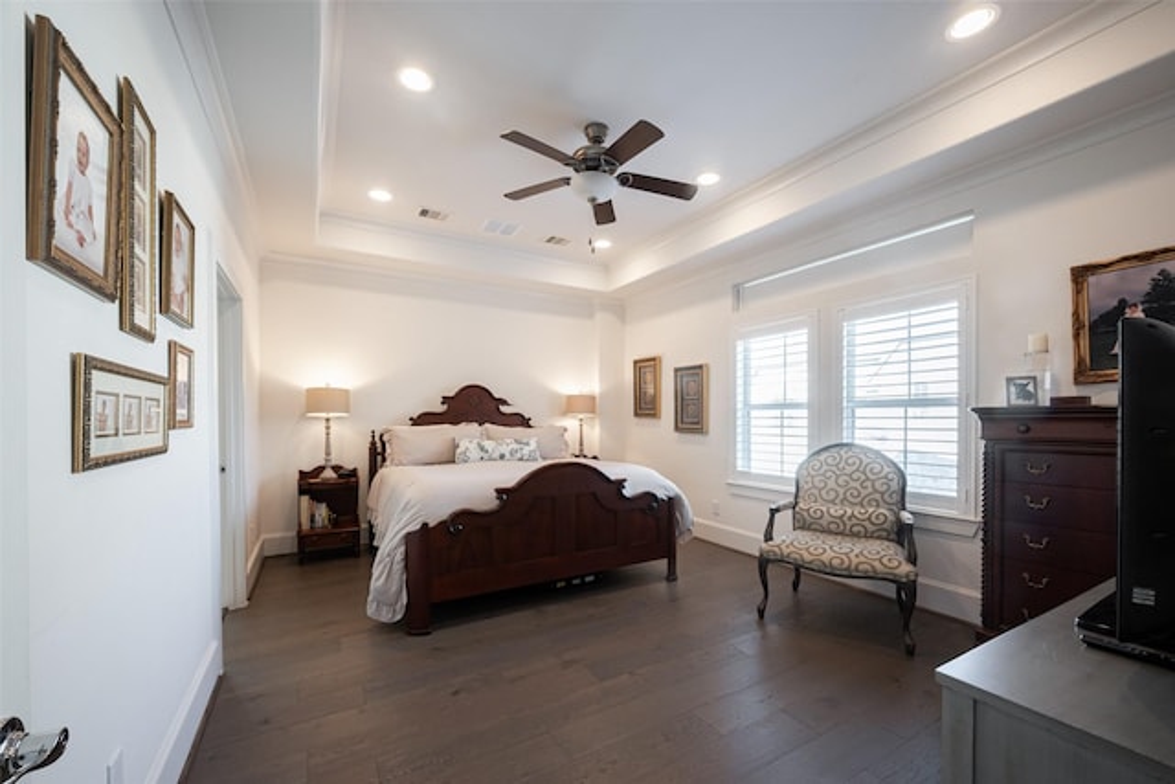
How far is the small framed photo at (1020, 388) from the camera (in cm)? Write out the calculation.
Endpoints: (1005, 390), (1039, 390)
Actual span ≈ 18.4 cm
Span in pixels = 1039 - 1005 = 34 px
Focal length ≈ 510 px
Depth = focal length · actual span / span in pixels = 510 · 18.4 / 34 = 276.0 cm
